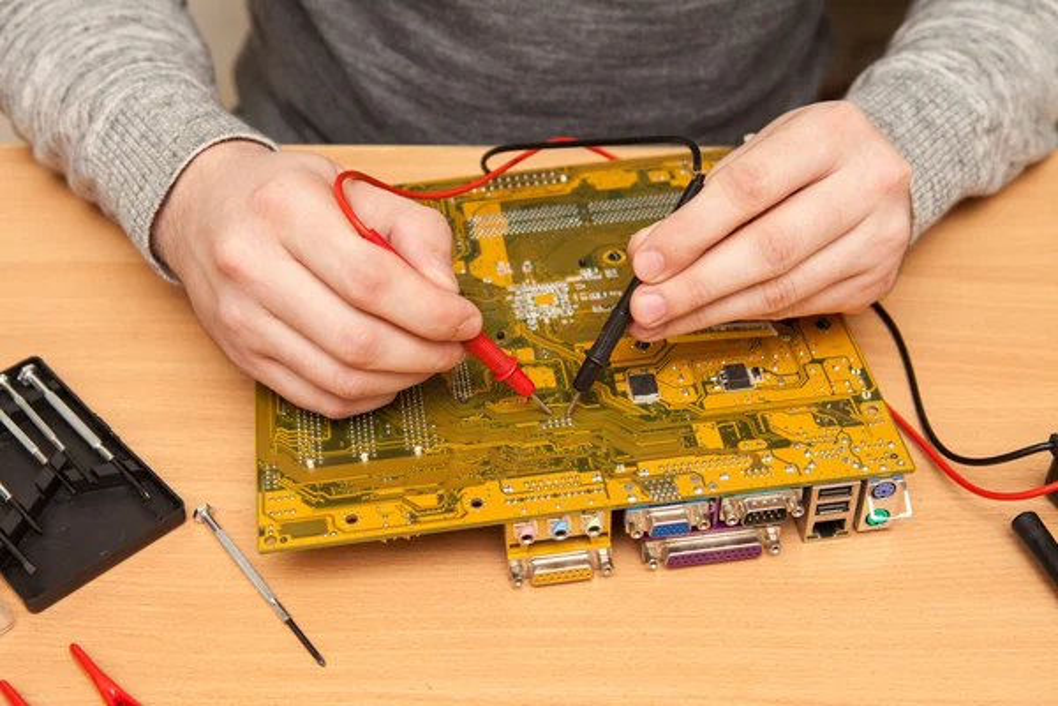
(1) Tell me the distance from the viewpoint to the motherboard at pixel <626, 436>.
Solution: 67 centimetres
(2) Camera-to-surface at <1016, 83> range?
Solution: 79 centimetres
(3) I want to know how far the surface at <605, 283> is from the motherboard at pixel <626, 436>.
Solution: 8 centimetres
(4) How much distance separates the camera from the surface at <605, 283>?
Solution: 73 centimetres
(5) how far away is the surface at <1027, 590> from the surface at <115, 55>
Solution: 45 centimetres
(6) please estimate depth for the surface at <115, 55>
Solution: 78 centimetres
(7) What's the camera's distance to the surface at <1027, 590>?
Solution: 65 centimetres
